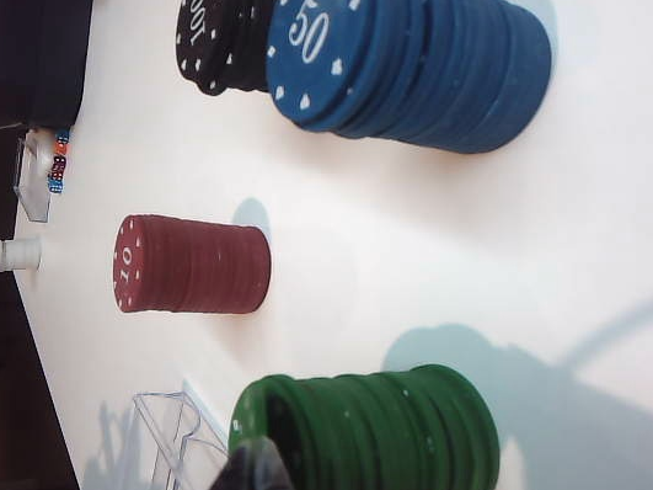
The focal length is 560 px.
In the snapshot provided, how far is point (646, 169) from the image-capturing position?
4.52 inches

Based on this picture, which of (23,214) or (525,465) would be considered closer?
(525,465)

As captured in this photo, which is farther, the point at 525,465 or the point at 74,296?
the point at 74,296

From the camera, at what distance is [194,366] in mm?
290

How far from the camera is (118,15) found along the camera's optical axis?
46.3 centimetres

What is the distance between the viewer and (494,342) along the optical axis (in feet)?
0.465

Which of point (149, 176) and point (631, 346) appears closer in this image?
point (631, 346)

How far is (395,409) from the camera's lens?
0.433 ft

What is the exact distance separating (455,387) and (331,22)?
9.3cm

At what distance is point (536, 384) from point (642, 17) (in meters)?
0.082

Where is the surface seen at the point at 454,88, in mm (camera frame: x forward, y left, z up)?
(119, -27, 33)

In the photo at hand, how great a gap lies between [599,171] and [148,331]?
0.297m

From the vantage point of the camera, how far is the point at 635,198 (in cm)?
11.6

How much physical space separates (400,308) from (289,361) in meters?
0.066

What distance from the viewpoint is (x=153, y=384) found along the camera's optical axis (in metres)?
0.339

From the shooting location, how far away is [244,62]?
6.50 inches

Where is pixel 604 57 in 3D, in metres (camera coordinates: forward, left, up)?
(0.123, -0.060, 0.041)

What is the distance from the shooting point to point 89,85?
534 mm

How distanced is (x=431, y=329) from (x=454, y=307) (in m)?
0.011

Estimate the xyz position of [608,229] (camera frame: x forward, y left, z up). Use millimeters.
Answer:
(120, -59, 3)

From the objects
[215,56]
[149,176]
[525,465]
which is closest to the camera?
[525,465]

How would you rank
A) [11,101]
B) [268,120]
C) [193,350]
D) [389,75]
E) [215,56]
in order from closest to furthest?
[389,75]
[215,56]
[268,120]
[193,350]
[11,101]
